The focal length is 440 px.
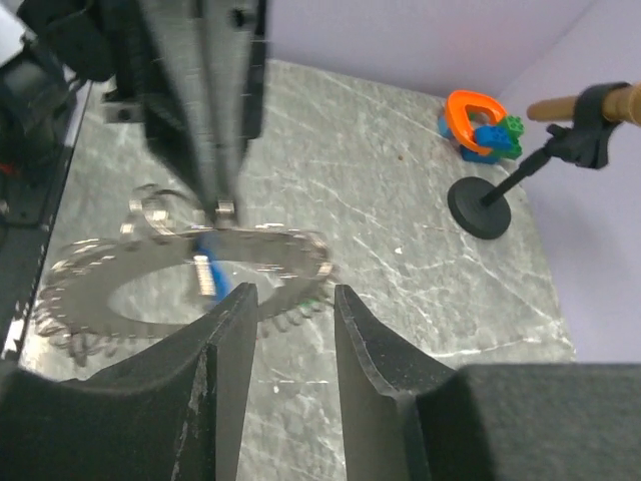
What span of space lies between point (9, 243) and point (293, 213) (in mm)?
328

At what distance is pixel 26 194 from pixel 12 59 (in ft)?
0.510

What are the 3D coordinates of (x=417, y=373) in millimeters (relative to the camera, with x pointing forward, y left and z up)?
(75, -17, -23)

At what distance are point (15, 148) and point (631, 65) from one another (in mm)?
806

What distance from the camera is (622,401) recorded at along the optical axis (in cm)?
3.2

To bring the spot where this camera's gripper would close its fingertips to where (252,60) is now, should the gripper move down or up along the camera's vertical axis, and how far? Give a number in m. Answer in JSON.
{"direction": "up", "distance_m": 0.103}

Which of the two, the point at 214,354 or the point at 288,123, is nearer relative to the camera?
the point at 214,354

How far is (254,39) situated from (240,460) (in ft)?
1.298

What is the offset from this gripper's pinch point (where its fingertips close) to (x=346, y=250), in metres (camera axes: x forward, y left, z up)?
(0.442, -0.043, 0.005)

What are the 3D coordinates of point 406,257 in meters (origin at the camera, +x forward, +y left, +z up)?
(0.620, -0.121, -0.024)

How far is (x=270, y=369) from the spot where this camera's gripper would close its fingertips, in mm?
363

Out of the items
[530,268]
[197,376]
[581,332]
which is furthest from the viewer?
[530,268]

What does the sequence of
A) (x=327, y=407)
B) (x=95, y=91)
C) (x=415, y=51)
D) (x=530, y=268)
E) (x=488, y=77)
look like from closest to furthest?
(x=327, y=407) → (x=95, y=91) → (x=530, y=268) → (x=415, y=51) → (x=488, y=77)

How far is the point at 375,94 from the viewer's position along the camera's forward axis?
0.756 metres

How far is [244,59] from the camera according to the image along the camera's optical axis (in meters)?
0.171

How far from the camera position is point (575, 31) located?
72.8 centimetres

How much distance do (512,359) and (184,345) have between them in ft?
1.998

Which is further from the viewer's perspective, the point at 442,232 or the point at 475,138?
the point at 475,138

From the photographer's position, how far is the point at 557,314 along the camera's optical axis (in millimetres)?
666

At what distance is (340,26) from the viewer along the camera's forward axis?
0.712 meters

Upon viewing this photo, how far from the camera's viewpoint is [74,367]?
1.384 feet

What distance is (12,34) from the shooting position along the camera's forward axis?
0.373m

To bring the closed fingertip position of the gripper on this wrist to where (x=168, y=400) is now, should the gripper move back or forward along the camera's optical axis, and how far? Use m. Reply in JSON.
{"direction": "back", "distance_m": 0.091}

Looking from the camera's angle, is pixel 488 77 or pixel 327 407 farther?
pixel 488 77

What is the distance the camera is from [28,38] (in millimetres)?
385

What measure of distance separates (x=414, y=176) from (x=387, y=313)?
0.242 meters

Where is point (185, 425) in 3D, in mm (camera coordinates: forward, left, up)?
(65, 20, -28)
